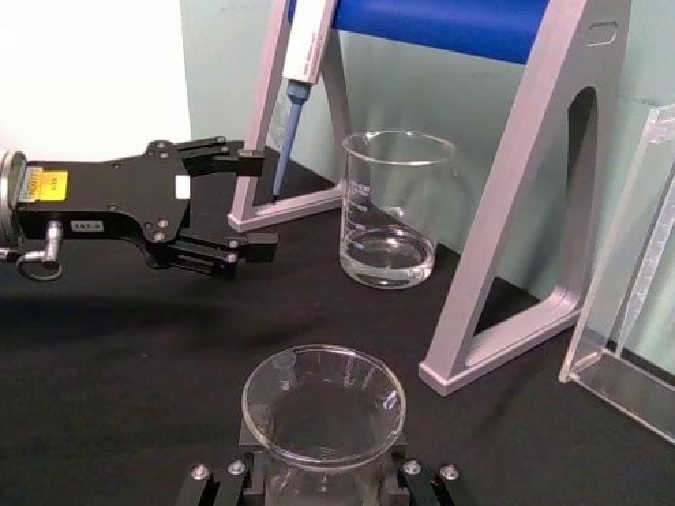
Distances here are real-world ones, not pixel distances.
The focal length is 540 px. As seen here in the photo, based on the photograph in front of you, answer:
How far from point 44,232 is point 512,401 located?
30.9cm

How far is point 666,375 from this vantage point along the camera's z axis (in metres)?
0.40

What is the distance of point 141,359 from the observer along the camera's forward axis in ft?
1.21

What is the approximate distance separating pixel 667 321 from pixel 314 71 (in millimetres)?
320

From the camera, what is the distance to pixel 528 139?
1.002ft

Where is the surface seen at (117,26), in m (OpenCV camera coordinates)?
(-0.375, -0.387, 0.888)

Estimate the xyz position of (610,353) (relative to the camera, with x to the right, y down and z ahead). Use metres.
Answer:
(0.191, 0.071, 0.392)

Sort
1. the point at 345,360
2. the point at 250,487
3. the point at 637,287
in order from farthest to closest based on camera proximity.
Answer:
the point at 637,287 → the point at 345,360 → the point at 250,487

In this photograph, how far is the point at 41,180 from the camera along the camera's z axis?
29.9 cm

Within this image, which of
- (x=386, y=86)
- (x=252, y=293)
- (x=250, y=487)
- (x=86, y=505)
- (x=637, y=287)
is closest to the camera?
(x=250, y=487)

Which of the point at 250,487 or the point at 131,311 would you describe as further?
the point at 131,311

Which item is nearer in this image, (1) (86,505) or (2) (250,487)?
(2) (250,487)

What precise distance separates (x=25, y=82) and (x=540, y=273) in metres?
0.84

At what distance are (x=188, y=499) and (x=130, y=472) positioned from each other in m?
0.19

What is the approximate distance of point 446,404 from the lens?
1.159 ft

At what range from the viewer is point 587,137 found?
0.35 m

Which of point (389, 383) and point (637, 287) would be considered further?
point (637, 287)

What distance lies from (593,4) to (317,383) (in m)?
0.24

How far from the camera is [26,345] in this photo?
373 millimetres

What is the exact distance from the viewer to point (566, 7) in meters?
0.28

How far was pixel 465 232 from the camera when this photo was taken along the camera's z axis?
532mm

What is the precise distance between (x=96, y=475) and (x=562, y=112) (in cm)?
32.7

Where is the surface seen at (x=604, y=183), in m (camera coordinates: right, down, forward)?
(0.177, -0.046, 0.371)
